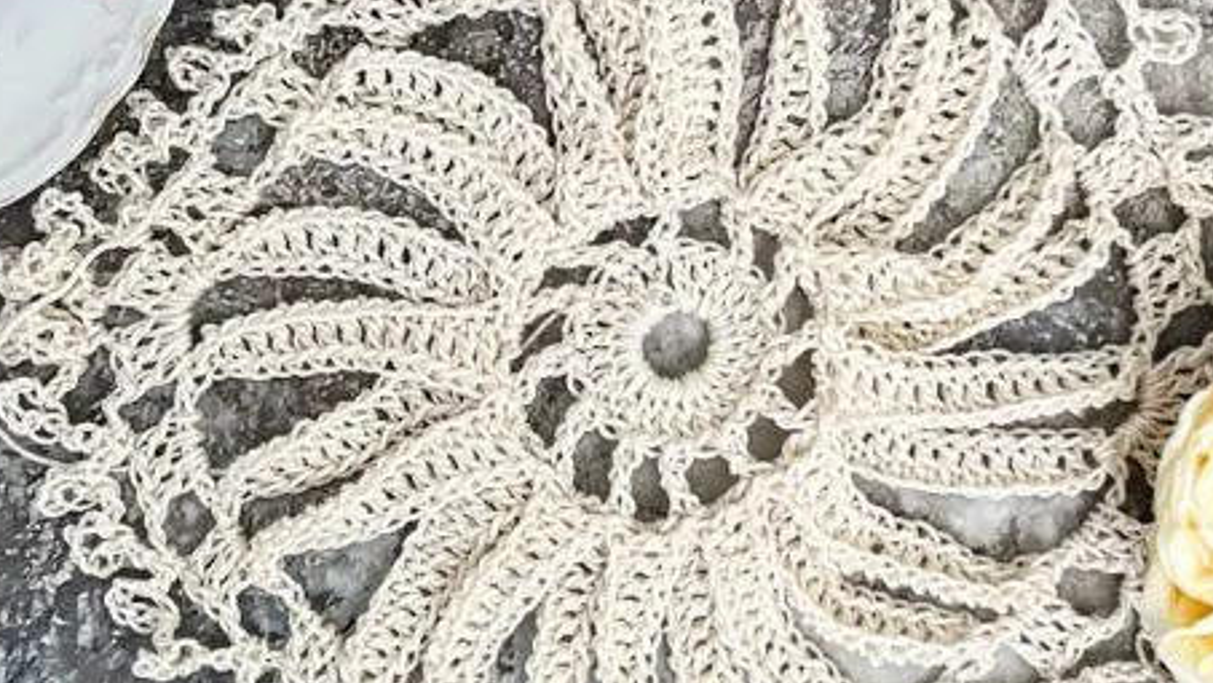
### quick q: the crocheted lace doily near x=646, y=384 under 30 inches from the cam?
yes

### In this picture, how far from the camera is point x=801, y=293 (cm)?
49.8

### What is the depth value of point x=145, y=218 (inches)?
19.5

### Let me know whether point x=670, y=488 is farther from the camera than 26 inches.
no

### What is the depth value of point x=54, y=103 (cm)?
47.3

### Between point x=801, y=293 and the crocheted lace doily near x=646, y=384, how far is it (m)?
0.030

